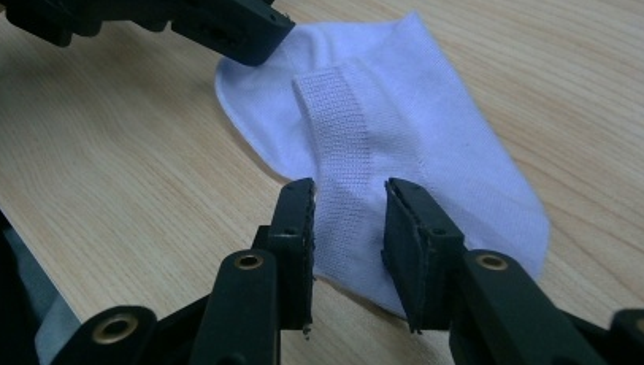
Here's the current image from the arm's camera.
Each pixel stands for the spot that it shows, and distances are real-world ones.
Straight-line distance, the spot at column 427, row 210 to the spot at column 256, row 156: 7.7 centimeters.
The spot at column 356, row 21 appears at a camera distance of 16.0 centimeters.
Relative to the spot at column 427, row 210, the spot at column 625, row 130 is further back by 5.0 centimeters.
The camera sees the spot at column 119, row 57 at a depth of 16.2 centimeters.
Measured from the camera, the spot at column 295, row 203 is 8.2 centimeters away.
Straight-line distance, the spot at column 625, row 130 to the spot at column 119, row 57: 21.5 centimeters.
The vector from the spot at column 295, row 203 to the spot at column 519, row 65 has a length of 12.0 centimeters.
